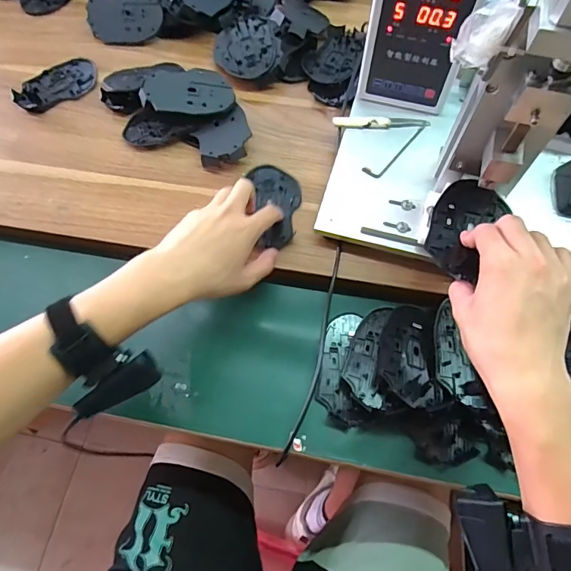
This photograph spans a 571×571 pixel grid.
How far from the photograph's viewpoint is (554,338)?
1.001 feet

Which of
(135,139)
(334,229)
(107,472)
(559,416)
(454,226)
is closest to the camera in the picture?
(559,416)

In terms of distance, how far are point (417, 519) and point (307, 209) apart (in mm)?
413

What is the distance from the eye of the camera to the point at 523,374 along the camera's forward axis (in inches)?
11.61

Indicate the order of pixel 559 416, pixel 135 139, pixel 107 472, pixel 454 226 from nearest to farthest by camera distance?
1. pixel 559 416
2. pixel 454 226
3. pixel 135 139
4. pixel 107 472

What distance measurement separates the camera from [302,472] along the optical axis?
1.099m

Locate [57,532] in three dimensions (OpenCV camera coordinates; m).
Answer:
(-0.566, 0.613, 1.048)

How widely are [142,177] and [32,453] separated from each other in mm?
910

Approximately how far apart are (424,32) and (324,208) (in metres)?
0.210

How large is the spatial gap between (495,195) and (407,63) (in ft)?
0.612

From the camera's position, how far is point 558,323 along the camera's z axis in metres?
0.308

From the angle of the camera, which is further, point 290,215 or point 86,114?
point 86,114

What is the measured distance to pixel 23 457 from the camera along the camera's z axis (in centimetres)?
106.0

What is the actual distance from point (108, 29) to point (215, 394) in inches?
21.59

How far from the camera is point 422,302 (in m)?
0.449

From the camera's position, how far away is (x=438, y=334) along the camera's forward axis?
43.3cm

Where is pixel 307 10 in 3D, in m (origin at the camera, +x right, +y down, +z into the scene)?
(0.033, -0.403, 0.620)

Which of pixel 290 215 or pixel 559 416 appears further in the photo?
pixel 290 215

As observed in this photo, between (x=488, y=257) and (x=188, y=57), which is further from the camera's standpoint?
(x=188, y=57)

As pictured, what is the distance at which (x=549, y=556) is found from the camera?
26.9cm

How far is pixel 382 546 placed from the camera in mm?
533

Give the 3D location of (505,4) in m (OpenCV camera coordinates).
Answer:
(0.148, -0.189, 0.285)

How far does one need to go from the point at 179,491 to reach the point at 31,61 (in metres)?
0.622
